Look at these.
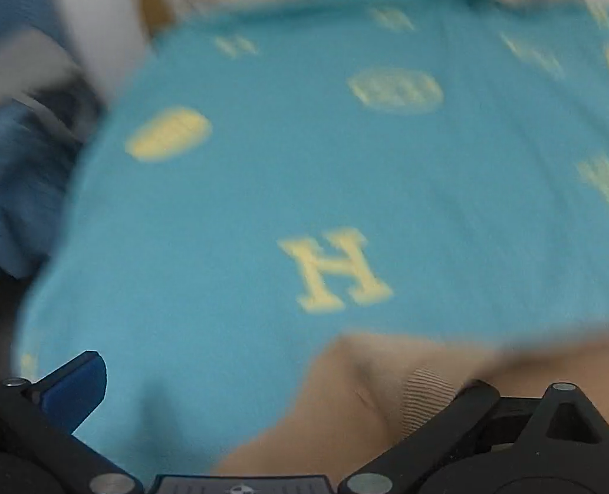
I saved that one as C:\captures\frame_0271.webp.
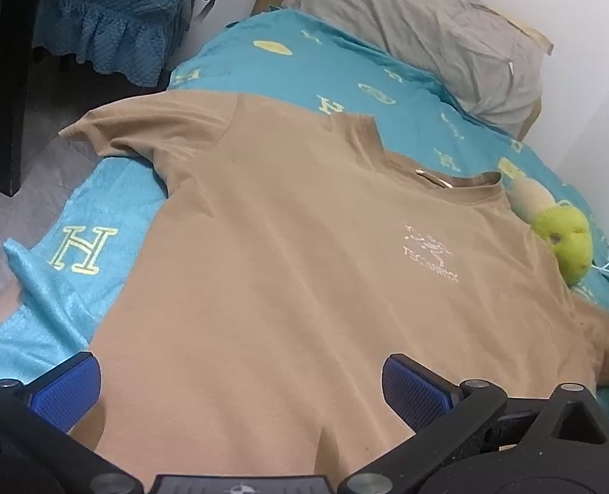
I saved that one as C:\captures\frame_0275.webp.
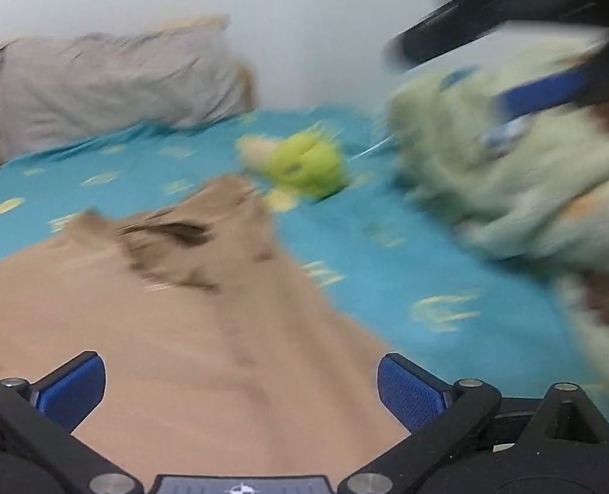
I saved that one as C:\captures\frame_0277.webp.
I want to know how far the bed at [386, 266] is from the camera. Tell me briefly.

Estimated at 480 mm.

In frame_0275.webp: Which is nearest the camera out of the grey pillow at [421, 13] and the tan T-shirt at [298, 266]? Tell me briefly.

Should be the tan T-shirt.

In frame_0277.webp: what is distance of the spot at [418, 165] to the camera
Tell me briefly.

Its depth is about 605 mm.

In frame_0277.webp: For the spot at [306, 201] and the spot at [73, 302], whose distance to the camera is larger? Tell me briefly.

The spot at [306, 201] is deeper.

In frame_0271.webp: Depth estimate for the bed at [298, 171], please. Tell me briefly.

Depth: 216 mm.

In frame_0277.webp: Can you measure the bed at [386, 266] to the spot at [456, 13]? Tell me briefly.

I get 348 mm.

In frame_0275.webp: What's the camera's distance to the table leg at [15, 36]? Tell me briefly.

Somewhere near 526 mm.

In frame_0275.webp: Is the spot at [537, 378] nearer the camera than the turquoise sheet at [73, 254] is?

Nope

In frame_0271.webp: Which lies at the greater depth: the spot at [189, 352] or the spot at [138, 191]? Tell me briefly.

The spot at [138, 191] is further away.

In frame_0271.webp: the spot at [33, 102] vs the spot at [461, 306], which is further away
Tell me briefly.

The spot at [33, 102] sits farther back.

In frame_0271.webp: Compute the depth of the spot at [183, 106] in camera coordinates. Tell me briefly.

Roughly 290 mm from the viewpoint.

